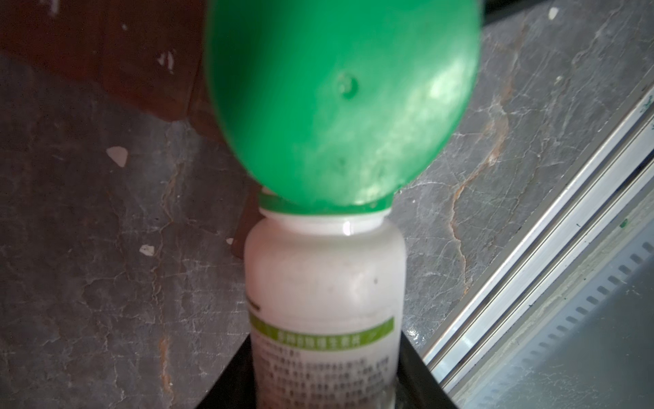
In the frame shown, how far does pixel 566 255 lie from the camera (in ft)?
0.588

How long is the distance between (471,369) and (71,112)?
328mm

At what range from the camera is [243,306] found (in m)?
0.150

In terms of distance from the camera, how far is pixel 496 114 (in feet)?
0.416

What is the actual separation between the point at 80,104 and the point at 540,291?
0.316 m

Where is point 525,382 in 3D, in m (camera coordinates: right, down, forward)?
(0.207, 0.173, 0.237)

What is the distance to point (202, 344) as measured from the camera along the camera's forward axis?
0.157 m

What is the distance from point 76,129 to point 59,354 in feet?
0.452

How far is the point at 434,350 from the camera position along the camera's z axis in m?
0.198

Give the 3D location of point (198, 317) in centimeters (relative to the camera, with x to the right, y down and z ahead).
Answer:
(-8.1, 6.9, 14.8)

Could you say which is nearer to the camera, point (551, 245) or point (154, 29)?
point (154, 29)

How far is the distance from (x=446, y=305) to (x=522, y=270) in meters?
0.064

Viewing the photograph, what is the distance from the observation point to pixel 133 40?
2.93 inches

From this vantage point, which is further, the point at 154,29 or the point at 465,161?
the point at 465,161

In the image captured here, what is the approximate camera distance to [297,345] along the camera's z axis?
0.181ft

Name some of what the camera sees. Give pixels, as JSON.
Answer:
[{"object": "white pill bottle", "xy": [326, 276]}]

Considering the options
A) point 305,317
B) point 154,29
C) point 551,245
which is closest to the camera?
point 305,317

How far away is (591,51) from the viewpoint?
12.2 centimetres
